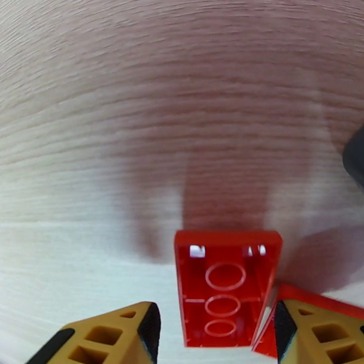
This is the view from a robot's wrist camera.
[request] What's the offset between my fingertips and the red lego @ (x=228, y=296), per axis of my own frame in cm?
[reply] Right 0.2 cm, then up 1.4 cm, then back 0.2 cm
